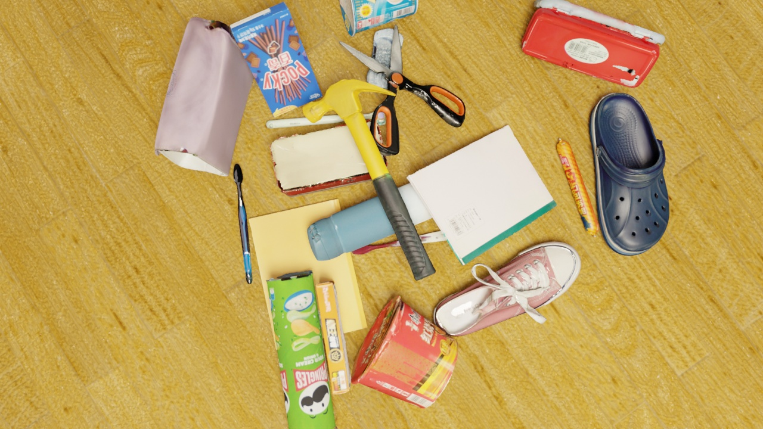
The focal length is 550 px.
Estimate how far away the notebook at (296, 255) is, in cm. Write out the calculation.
Edges: (316, 202), (346, 332)
Real span parallel to the image plane: about 20.5 cm
Apparent span = sqrt((346 - 316)^2 + (332 - 202)^2) = 133 px
Distance from the camera = focal length * real span / apparent span = 550 * 20.5 / 133 = 84.8 cm
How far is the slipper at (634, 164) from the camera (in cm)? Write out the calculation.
Edges: (622, 93), (638, 254)
Real span parallel to the image plane: about 24.3 cm
Apparent span = sqrt((638 - 622)^2 + (254 - 93)^2) = 162 px
Distance from the camera = focal length * real span / apparent span = 550 * 24.3 / 162 = 82.5 cm
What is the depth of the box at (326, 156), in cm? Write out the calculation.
Edges: (273, 170), (360, 152)
Real span parallel to the image plane: about 13.4 cm
Apparent span = sqrt((360 - 273)^2 + (170 - 152)^2) = 89 px
Distance from the camera = focal length * real span / apparent span = 550 * 13.4 / 89 = 82.8 cm
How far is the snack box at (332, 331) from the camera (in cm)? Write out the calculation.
Edges: (324, 282), (342, 393)
Real span parallel to the image plane: about 16.3 cm
Apparent span = sqrt((342 - 324)^2 + (393 - 282)^2) = 112 px
Distance from the camera = focal length * real span / apparent span = 550 * 16.3 / 112 = 80.0 cm
